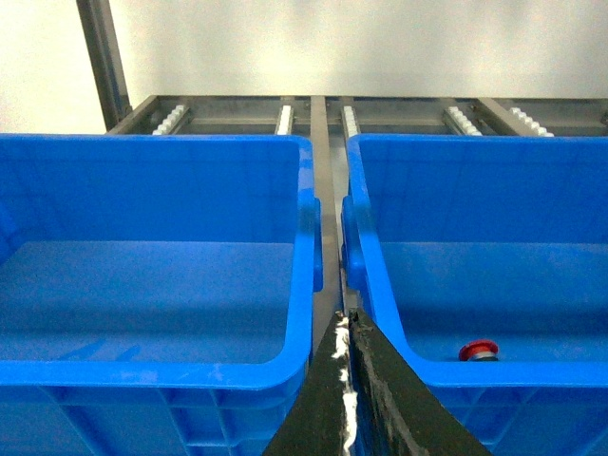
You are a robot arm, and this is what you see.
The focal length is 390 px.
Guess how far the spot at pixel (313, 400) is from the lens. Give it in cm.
6.8
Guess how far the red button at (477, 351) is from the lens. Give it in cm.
36.5
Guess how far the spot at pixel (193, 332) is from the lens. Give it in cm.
41.9
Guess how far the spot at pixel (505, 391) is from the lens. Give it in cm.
20.8
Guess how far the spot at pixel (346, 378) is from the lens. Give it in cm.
7.7
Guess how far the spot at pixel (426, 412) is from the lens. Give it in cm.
6.6
